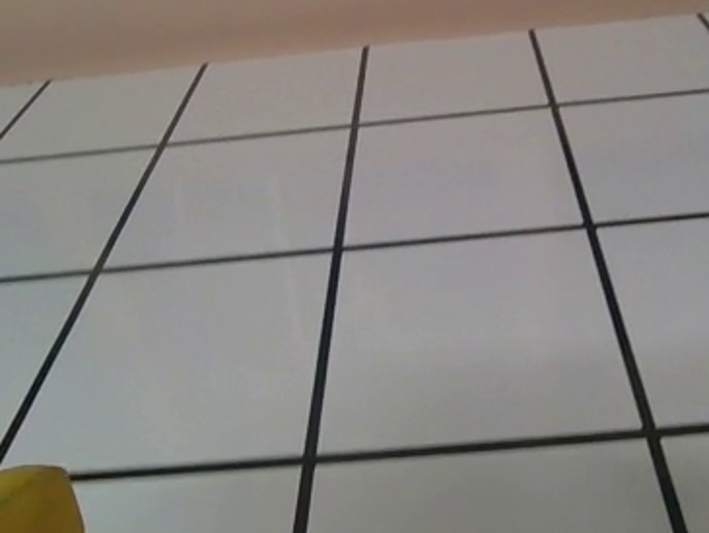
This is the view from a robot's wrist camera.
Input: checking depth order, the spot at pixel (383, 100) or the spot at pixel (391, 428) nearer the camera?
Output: spot at pixel (391, 428)
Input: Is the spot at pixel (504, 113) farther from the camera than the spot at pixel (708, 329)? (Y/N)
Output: Y.
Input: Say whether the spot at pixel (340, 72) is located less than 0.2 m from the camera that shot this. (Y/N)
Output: N.
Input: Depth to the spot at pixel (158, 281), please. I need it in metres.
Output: 0.312
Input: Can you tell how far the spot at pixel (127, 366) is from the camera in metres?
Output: 0.277
